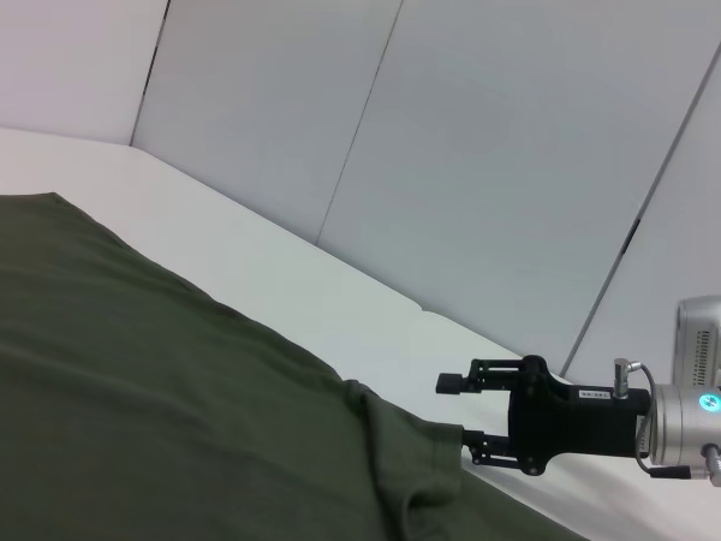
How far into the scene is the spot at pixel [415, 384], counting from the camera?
~26.5 in

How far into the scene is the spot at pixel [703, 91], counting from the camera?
~30.5 in

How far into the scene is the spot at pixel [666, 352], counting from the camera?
~31.8 in

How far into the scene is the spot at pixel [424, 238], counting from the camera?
~36.7 in

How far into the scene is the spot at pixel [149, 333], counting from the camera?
~22.5 in

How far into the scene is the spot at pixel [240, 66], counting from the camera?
~41.1 in

